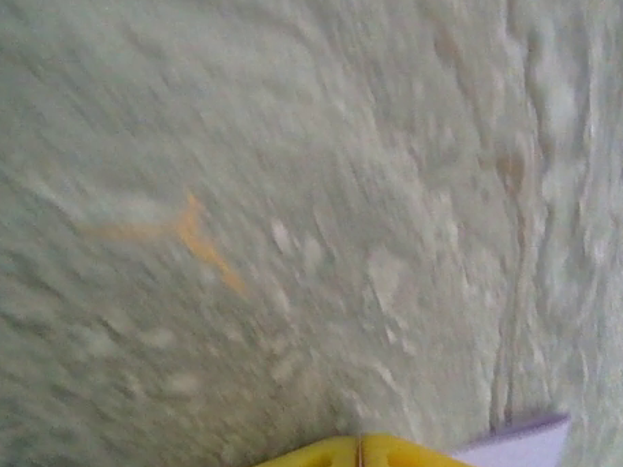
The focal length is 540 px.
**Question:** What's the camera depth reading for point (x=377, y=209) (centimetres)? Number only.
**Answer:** 8.1

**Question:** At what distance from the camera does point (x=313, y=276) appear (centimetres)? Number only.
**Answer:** 7.7

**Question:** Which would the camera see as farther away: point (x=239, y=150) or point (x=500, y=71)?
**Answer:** point (x=500, y=71)

